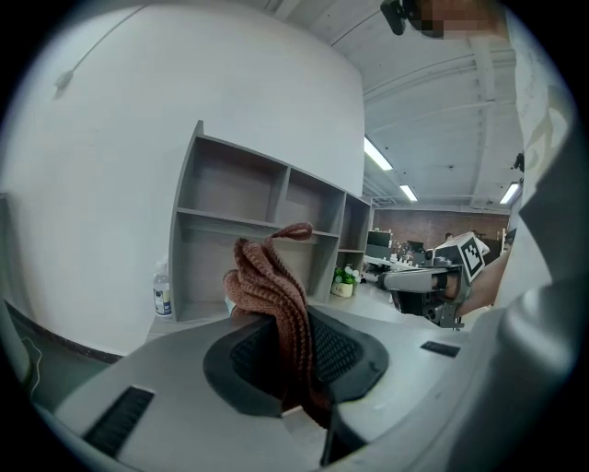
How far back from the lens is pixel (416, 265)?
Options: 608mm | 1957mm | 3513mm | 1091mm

1957mm

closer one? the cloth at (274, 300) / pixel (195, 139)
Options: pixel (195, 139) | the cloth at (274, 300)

the cloth at (274, 300)

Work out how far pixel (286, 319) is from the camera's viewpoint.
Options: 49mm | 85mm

85mm

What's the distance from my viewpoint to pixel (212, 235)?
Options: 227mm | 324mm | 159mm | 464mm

464mm

